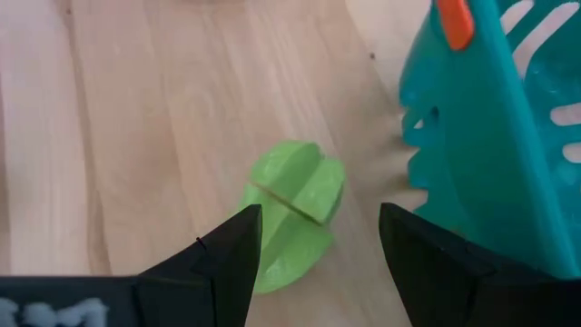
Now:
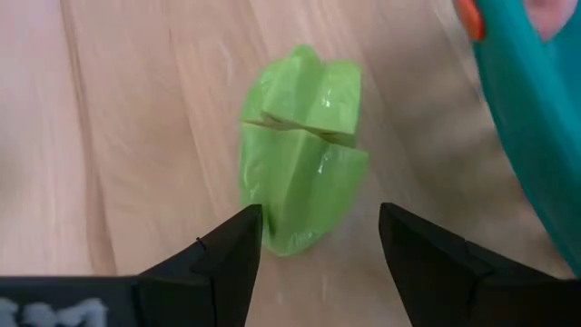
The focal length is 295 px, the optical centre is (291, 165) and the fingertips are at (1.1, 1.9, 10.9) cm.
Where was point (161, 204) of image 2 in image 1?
[150, 222]
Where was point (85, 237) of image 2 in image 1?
[86, 247]
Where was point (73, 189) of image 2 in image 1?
[77, 206]
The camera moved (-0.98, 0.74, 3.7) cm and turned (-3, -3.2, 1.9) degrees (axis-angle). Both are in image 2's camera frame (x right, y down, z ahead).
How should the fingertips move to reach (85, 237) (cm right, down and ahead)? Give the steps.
In image 1: (86, 247)
Lens distortion: small
With the camera's turn undone = (86, 247) rotated by (3, 3.2, -1.9) degrees = (114, 234)
Shift in x = 114 - 85 = 29 px
Pixels from centre = 114 - 291 = -177 px
Depth = (focal length * move right - pixels from centre * move ahead) / shift = (295 * (-0.98) - (-177) * 3.7) / 29 = (-289.1 - (-654.9)) / 29 = 365.8 / 29 = 12.6 cm
Right of the camera = (x - centre x) * depth / focal length = (85 - 291) * 12.6 / 295 = -8.8 cm
Down from the camera = (y - centre y) * depth / focal length = (237 - 165) * 12.6 / 295 = 3.1 cm
Offset = (right, down, depth) - fingertips = (-8.8, 3.1, 12.6) - (1.1, 1.9, 10.9) = (-9.9, 1.2, 1.7) cm
Is that point where the fingertips would close? no
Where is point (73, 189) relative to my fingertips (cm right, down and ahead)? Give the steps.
In image 1: (77, 206)
Lens distortion: small
With the camera's turn undone = (77, 206) rotated by (3, 3.2, -1.9) degrees = (104, 196)
Shift in x = 104 - 73 = 31 px
Pixels from centre = 104 - 291 = -187 px
Depth = (focal length * move right - pixels from centre * move ahead) / shift = (295 * (-0.98) - (-187) * 3.7) / 31 = (-289.1 - (-691.9)) / 31 = 402.8 / 31 = 13.0 cm
Right of the camera = (x - centre x) * depth / focal length = (73 - 291) * 13.0 / 295 = -9.6 cm
Down from the camera = (y - centre y) * depth / focal length = (189 - 165) * 13.0 / 295 = 1.1 cm
Offset = (right, down, depth) - fingertips = (-9.6, 1.1, 13.0) - (1.1, 1.9, 10.9) = (-10.7, -0.8, 2.1) cm
Is that point where the fingertips would close? no
